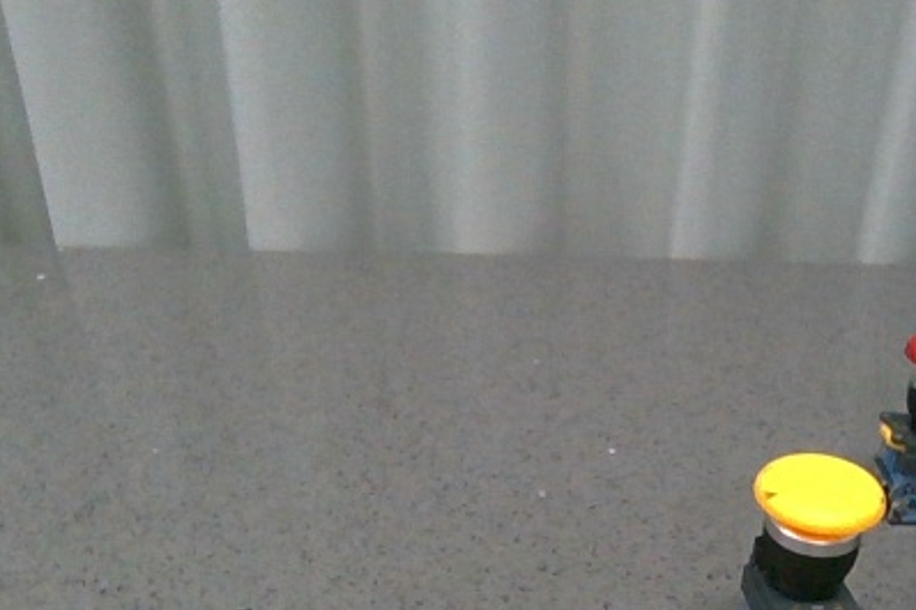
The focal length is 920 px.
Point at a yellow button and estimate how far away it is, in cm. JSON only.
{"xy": [822, 496], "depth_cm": 27.0}
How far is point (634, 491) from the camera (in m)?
0.41
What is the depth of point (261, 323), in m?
0.57
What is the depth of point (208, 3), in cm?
62.2
